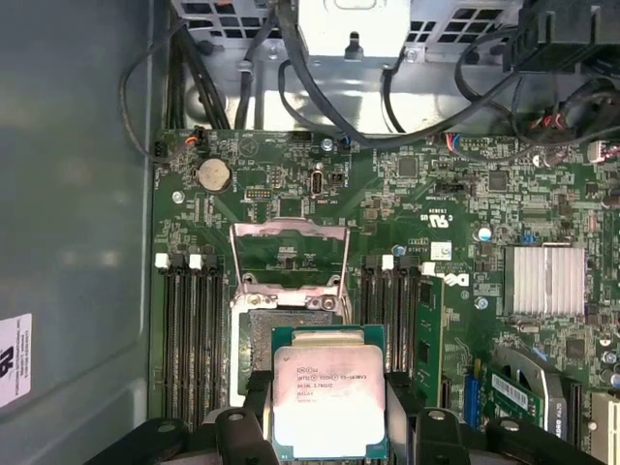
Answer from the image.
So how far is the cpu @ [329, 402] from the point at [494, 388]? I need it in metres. 0.116
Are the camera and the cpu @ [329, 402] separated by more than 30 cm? no
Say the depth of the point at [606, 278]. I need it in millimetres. 243
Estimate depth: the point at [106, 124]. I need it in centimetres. 19.2
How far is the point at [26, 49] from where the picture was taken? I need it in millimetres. 133
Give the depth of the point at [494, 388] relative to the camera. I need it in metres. 0.211
